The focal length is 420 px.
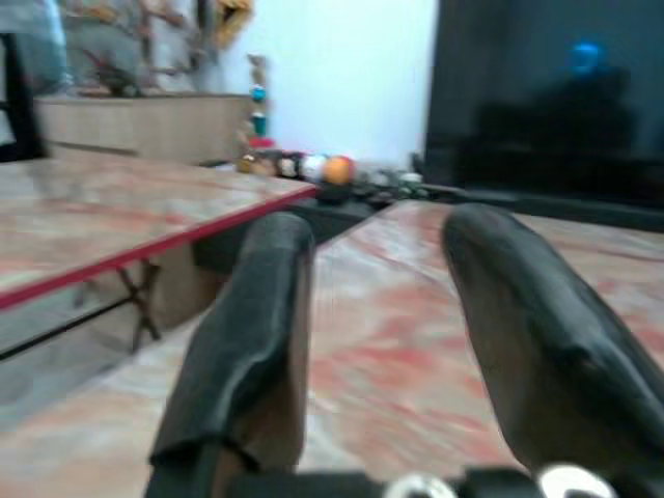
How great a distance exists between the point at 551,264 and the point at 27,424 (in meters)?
0.307

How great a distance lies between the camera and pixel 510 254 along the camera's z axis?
0.245 ft

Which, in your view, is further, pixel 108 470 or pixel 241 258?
pixel 108 470

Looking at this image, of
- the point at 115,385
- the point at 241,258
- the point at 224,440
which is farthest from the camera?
the point at 115,385

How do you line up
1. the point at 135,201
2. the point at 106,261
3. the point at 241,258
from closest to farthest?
the point at 241,258 < the point at 106,261 < the point at 135,201

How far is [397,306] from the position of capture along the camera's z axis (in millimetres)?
426

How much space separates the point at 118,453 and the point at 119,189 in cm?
78.1

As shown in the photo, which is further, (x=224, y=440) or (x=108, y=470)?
(x=108, y=470)

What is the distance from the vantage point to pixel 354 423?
10.52 inches

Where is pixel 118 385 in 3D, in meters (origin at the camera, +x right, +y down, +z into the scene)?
(-0.149, 0.099, 0.294)

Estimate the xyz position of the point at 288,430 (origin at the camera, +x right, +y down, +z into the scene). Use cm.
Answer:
(-0.7, 3.3, 7.4)

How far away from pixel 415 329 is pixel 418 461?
0.154 metres

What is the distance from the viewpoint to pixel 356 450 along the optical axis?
246 mm

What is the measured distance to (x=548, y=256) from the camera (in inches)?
2.89

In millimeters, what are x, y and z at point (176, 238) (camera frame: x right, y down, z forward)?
(-226, -10, 619)

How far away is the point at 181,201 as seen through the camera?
0.824 metres

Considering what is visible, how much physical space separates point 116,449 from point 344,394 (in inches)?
5.67

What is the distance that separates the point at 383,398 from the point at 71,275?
1.274 ft

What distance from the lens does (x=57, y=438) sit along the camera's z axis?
9.66 inches

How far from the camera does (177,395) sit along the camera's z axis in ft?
0.209

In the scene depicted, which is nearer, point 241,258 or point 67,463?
point 241,258

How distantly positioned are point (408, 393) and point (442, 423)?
3.4 cm

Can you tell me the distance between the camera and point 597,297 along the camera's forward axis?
6.9 cm
